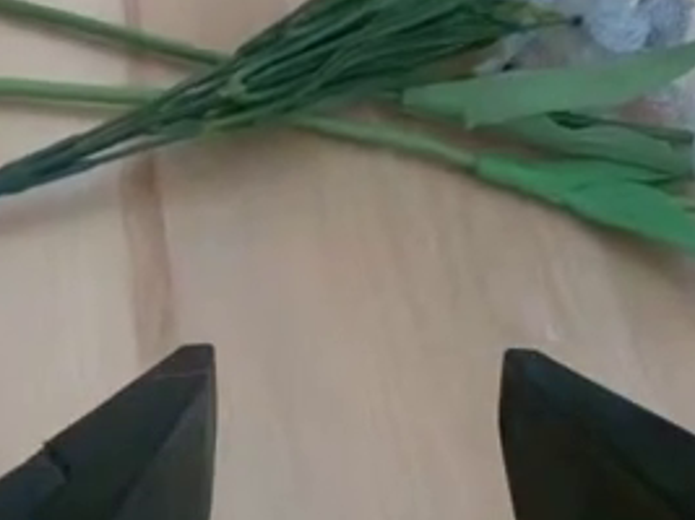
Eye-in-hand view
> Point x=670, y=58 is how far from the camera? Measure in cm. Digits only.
26.8
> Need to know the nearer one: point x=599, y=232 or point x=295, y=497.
point x=295, y=497
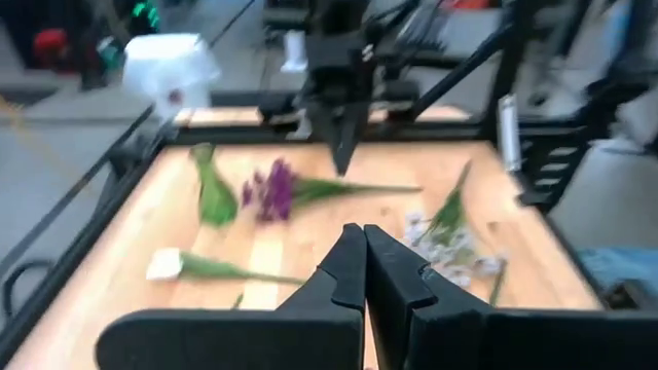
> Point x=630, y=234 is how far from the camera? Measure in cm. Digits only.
161.3
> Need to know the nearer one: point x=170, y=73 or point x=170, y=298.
point x=170, y=298
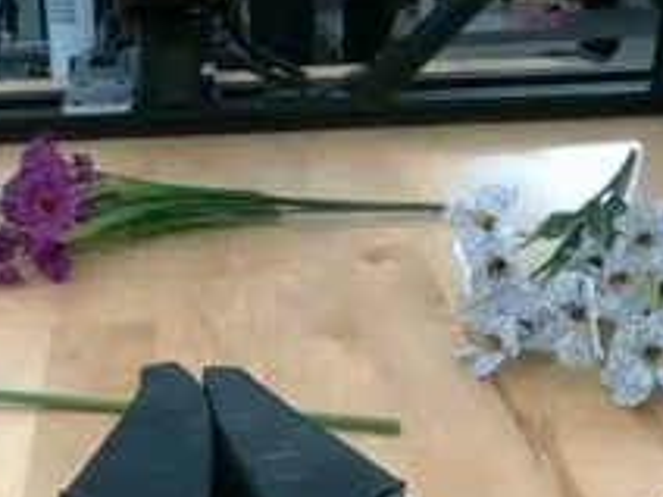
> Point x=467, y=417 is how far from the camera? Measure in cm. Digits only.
42.3
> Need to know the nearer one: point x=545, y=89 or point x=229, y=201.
point x=229, y=201
